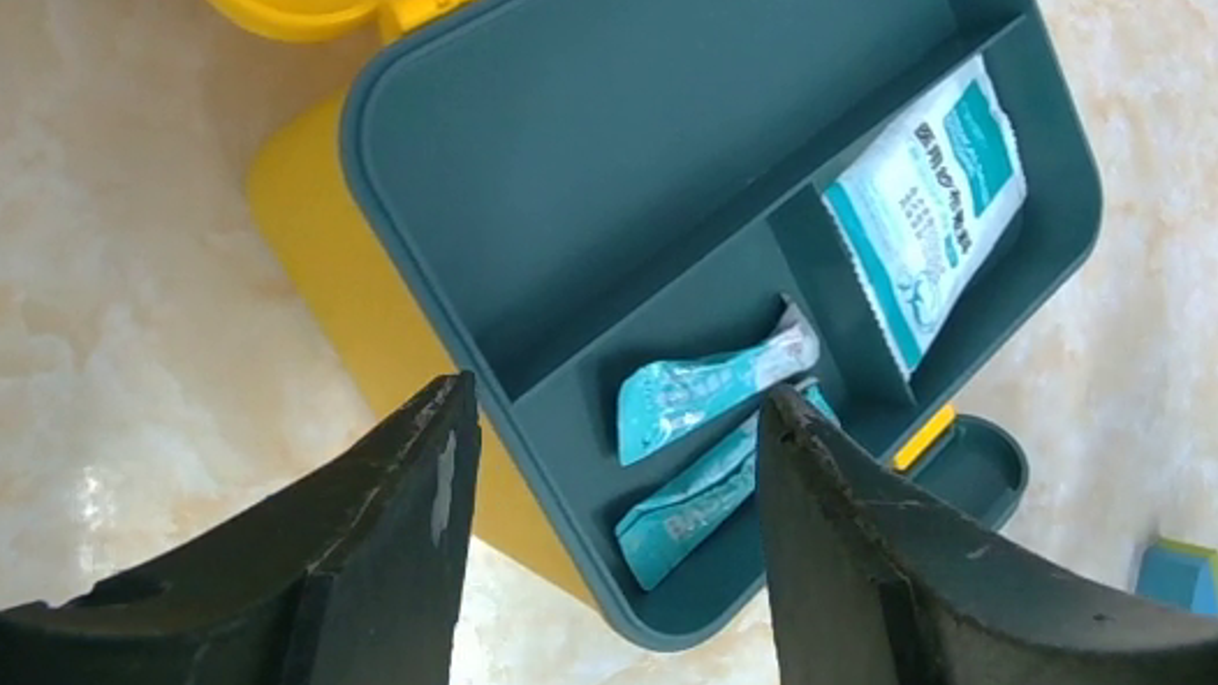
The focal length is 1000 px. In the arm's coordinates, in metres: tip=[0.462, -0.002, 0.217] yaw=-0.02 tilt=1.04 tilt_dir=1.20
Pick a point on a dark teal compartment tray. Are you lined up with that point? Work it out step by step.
Dark teal compartment tray: at (603, 135)
Where the gripper would land if lowered vertically: (293, 377)
Offset right in the picture: about 0.050 m
Offset up in the picture: about 0.063 m
Picture right, in the arm's axes = (cos(yaw), sin(yaw)) = (cos(-0.02), sin(-0.02)) = (1.000, -0.020)
Picture up, in the arm's axes = (-sin(yaw), cos(yaw)) = (0.020, 1.000)
Move = offset right * picture right + offset up * picture up = 0.050 * (1.000, -0.020) + 0.063 * (0.020, 1.000) = (0.051, 0.062) m
Goal = tip + move = (0.462, -0.002) + (0.051, 0.062) = (0.513, 0.060) m
Distance to move = sqrt(0.051^2 + 0.062^2) = 0.080 m
Lined up (within 0.02 m)? 0.080 >= 0.02, so no
